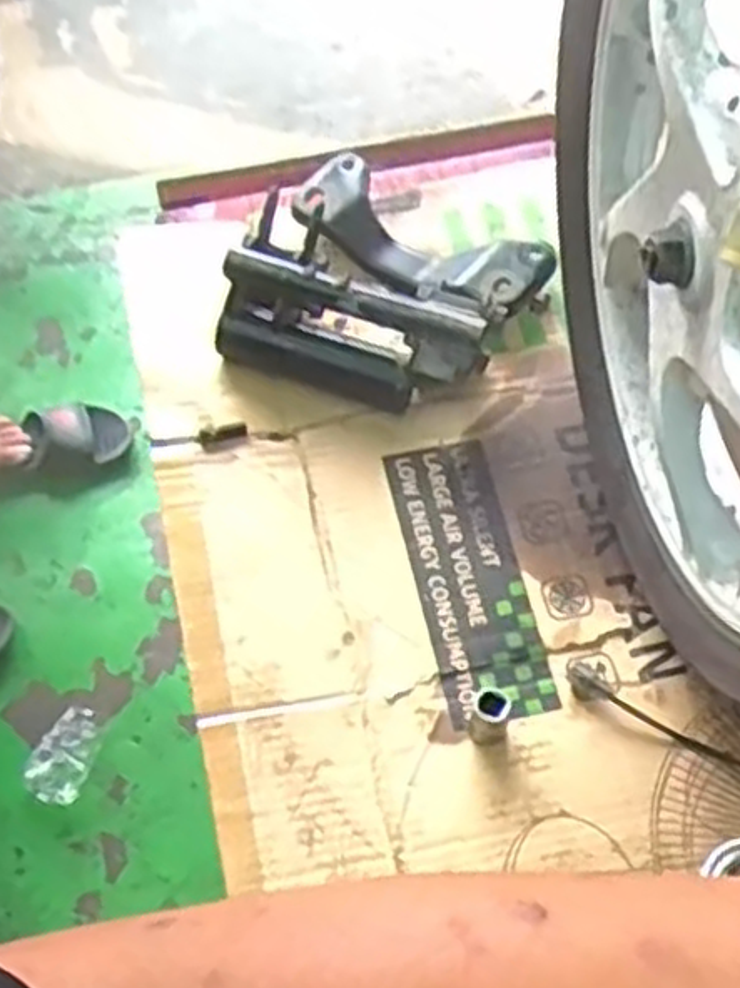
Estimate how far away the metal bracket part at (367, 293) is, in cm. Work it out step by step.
Endpoints: (227, 251), (482, 370)
Real span ≈ 19.8 cm
Apparent span = √((482 − 227)² + (370 − 251)²) = 281 px
Focal length ≈ 1130 px
Depth = focal length × real span ÷ apparent span = 1130 × 19.8 ÷ 281 = 79.6 cm
